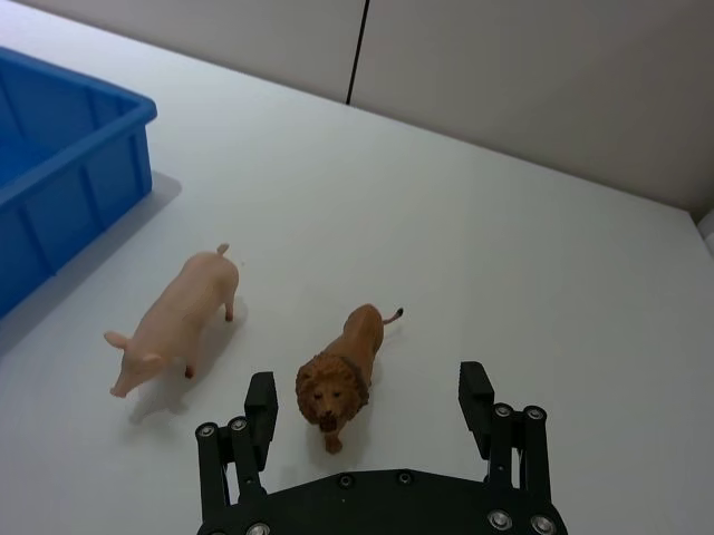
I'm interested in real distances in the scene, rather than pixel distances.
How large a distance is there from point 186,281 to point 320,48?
14.50 inches

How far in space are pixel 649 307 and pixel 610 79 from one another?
0.234m

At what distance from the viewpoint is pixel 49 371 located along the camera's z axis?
0.233 m

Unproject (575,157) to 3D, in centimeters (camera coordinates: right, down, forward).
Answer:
(25.1, -12.6, 49.7)

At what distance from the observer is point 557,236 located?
409 millimetres

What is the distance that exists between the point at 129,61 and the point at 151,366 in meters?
0.433

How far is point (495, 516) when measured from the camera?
100mm

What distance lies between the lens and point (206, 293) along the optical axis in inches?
9.33

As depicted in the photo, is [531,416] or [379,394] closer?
[531,416]

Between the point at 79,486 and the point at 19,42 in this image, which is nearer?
the point at 79,486

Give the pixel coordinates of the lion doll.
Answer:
[348,359]

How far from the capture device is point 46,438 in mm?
211

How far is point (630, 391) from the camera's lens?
296 millimetres

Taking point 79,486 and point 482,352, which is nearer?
point 79,486

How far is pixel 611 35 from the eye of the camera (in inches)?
16.23

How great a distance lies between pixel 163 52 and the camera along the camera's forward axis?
523mm

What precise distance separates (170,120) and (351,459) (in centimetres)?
36.1

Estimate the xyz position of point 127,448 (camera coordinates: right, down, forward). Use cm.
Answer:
(-11.2, 8.9, 21.5)
